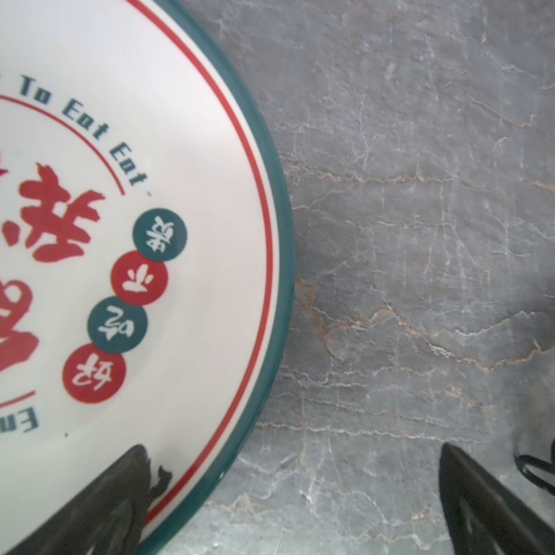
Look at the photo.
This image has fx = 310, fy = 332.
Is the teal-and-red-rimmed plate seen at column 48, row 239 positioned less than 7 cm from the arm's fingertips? No
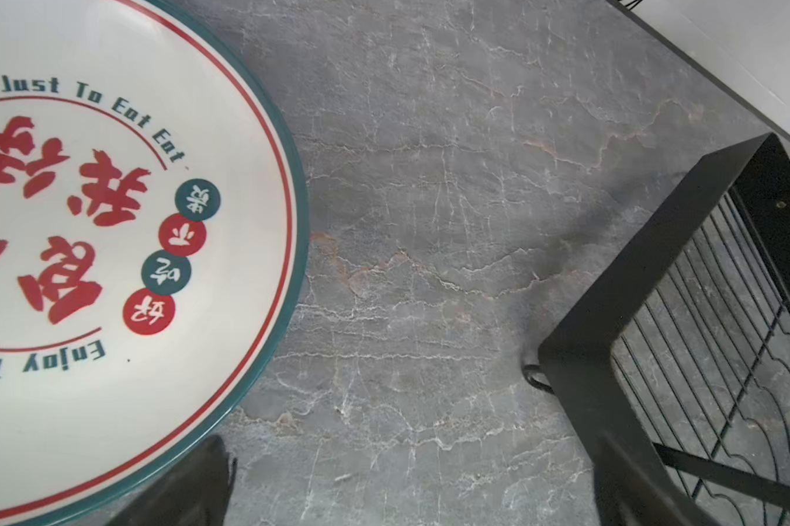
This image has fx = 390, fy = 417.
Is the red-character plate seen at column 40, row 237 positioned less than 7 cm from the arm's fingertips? No
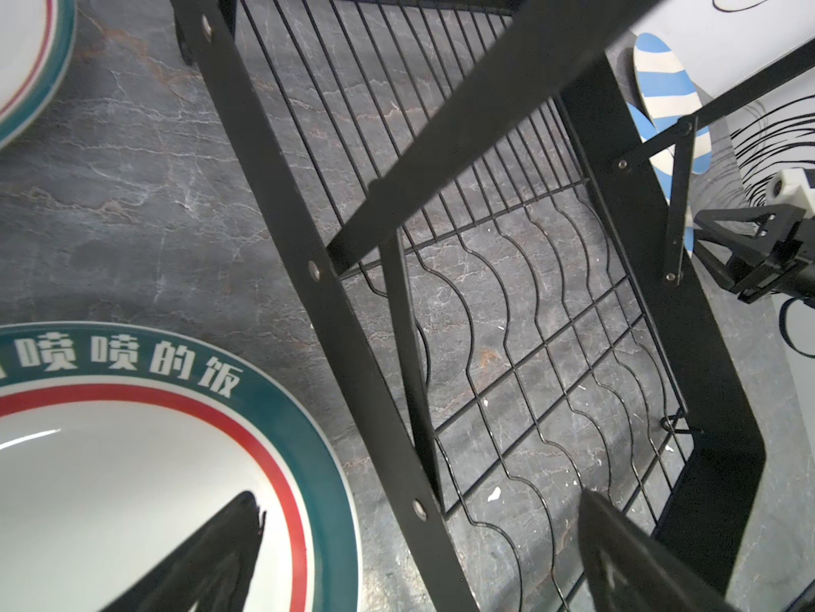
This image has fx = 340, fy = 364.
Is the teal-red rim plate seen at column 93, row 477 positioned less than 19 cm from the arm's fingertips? Yes
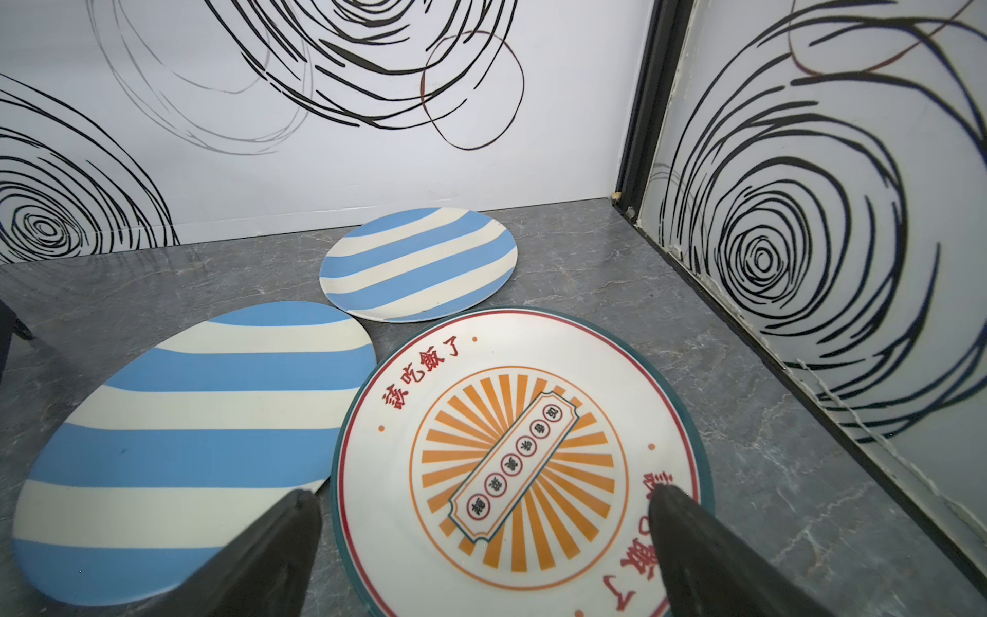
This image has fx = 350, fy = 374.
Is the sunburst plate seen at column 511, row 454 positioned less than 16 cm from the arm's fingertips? Yes
